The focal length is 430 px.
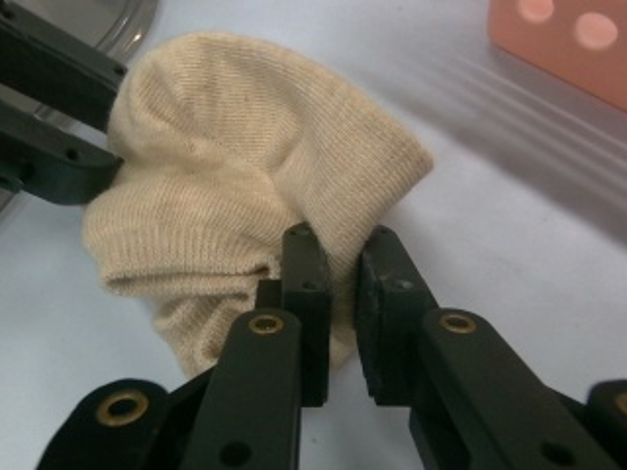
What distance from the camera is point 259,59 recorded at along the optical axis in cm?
8.3

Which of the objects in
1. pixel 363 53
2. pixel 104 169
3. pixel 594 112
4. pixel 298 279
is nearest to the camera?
pixel 298 279

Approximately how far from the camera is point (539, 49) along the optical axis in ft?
0.37

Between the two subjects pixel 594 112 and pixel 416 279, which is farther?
pixel 594 112

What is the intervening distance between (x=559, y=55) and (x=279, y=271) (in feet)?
0.30

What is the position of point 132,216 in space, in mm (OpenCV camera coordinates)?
(-36, -4, 83)

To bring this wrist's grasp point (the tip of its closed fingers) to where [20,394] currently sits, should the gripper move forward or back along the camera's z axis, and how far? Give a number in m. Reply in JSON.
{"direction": "forward", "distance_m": 0.018}

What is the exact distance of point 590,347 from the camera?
99 millimetres

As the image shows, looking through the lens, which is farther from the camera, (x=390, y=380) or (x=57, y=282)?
(x=57, y=282)

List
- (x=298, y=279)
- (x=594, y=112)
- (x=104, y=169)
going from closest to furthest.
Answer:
1. (x=298, y=279)
2. (x=104, y=169)
3. (x=594, y=112)

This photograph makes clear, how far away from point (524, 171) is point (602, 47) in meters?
0.03

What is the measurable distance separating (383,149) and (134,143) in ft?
0.18

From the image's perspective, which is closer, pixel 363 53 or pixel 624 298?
pixel 624 298

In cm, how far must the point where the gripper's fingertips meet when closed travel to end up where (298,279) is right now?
4.0

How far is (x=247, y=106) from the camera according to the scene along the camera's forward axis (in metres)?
0.09

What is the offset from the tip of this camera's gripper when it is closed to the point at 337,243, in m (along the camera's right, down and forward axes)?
(-0.001, -0.005, -0.028)

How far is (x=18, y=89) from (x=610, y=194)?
160mm

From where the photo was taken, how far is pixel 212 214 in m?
0.09

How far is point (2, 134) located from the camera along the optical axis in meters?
0.09

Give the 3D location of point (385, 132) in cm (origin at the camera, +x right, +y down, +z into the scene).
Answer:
(1.3, -1.9, 7.9)

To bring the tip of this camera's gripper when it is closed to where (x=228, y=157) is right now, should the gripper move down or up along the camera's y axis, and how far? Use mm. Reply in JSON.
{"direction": "up", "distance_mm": 24}

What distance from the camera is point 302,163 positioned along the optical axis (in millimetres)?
89

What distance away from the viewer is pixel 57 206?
149mm

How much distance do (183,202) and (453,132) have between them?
3.13 inches

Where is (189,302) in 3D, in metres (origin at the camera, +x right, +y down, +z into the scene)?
(-0.026, 0.014, 0.087)

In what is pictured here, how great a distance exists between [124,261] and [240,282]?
0.073 feet

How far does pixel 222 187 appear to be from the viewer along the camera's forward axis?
9.0 cm
